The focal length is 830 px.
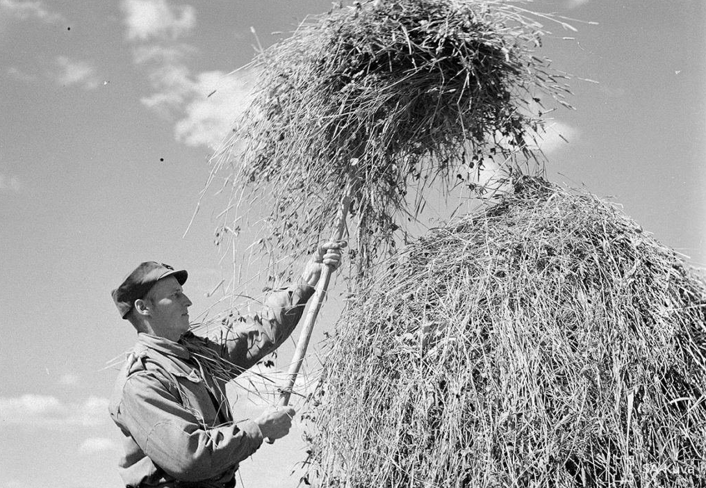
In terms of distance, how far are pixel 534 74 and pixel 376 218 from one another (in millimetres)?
862

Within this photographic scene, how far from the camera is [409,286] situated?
2947mm

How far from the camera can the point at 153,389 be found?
2799 millimetres

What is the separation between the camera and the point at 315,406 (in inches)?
116

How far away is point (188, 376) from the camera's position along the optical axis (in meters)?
3.00

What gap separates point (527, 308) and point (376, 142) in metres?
1.00

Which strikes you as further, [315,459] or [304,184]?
[304,184]

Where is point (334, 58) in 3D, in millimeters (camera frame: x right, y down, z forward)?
(-73, -733, 3275)

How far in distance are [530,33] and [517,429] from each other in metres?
1.59

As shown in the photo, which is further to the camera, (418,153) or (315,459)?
(418,153)

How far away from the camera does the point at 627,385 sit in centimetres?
263

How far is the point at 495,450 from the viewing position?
2588 millimetres

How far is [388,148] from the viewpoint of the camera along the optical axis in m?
3.40

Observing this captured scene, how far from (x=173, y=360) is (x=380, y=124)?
122cm

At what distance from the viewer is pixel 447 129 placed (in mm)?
3392

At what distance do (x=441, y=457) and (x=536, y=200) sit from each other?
1056mm

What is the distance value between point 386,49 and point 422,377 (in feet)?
4.21

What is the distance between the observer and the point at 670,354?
8.79 ft

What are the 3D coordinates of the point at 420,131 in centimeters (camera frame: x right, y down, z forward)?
(28, -46, 341)

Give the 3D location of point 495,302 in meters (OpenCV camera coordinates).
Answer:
(0.47, 0.19, 2.75)

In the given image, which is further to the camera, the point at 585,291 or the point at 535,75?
the point at 535,75
